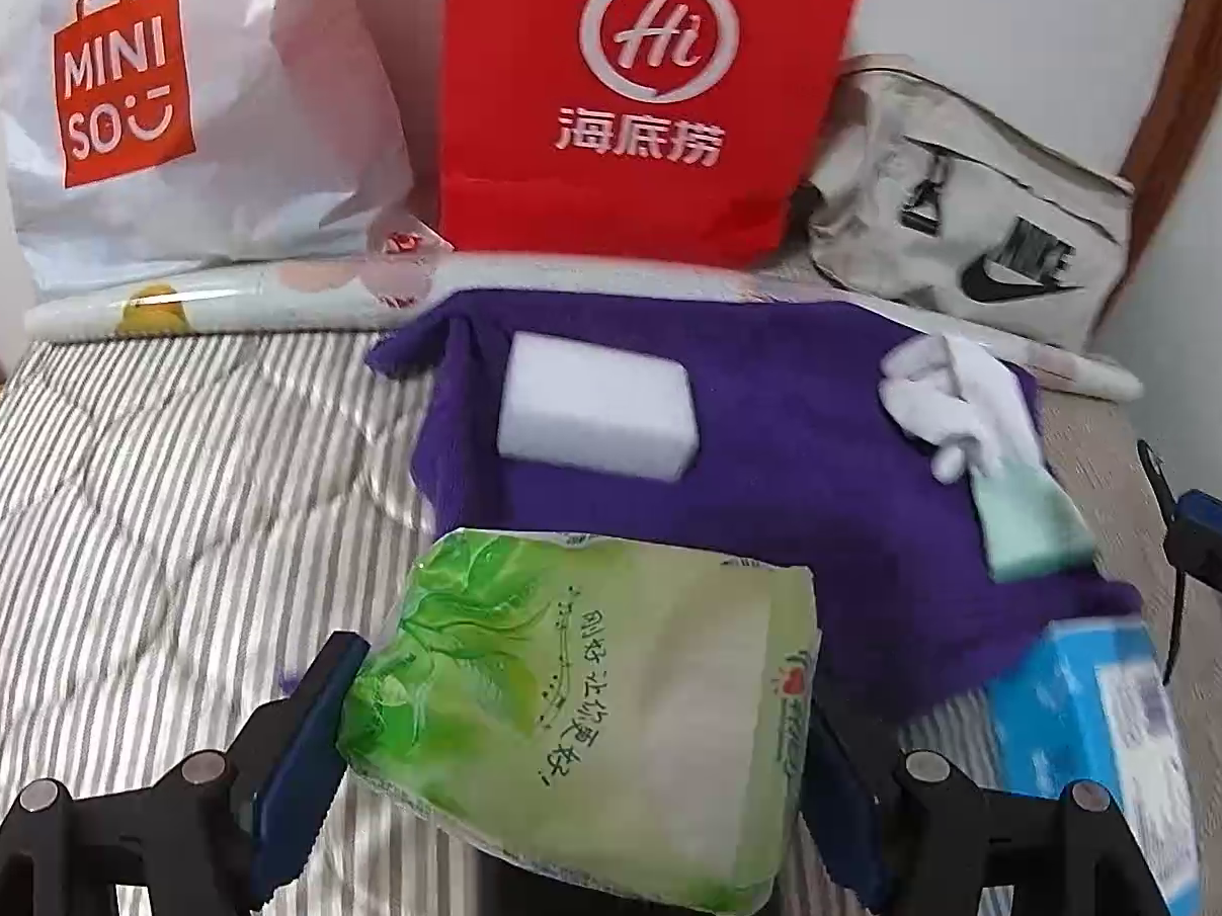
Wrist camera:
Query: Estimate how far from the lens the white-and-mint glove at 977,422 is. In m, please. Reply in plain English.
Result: The range from the camera to the white-and-mint glove at 977,422 is 0.275m.
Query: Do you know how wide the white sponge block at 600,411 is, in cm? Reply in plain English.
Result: The white sponge block at 600,411 is roughly 5.6cm across.
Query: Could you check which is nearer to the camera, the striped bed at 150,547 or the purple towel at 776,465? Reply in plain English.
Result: For the striped bed at 150,547 versus the purple towel at 776,465, closer to the camera is the striped bed.
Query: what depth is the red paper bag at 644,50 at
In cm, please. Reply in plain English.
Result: The range from the camera to the red paper bag at 644,50 is 27.4cm.
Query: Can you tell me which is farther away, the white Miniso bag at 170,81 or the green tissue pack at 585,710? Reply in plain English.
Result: Of the two, the white Miniso bag at 170,81 and the green tissue pack at 585,710, the farther is the white Miniso bag.
